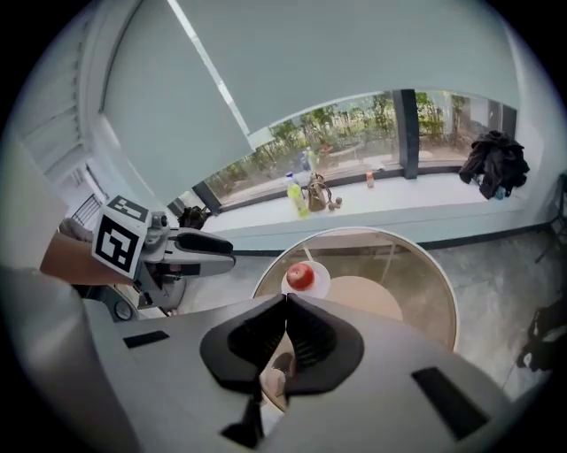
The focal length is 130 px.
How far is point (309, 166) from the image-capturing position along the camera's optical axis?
0.974 m

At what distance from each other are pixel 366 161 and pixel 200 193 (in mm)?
1529

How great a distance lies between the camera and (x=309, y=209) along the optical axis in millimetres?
796

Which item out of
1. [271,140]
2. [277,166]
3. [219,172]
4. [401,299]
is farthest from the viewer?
[219,172]

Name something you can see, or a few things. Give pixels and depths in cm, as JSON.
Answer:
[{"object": "apple", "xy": [301, 276], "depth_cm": 36.3}]

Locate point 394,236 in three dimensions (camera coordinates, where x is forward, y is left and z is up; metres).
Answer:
(0.398, -0.390, -0.036)

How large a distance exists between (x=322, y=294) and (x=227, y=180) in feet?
4.351

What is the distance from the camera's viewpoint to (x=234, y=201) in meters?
1.352

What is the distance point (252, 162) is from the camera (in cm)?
105.8

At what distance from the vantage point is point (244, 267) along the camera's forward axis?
1295 mm

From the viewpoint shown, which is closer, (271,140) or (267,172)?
(271,140)

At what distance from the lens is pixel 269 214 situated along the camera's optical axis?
38.39 inches

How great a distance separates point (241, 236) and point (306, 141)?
0.904 m

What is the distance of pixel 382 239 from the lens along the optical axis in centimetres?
42.9

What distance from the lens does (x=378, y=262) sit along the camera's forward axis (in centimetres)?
41.6

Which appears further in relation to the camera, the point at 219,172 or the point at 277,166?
the point at 219,172

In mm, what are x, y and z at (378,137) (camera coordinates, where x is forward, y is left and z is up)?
(672, -611, 582)

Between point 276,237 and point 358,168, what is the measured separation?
778 millimetres
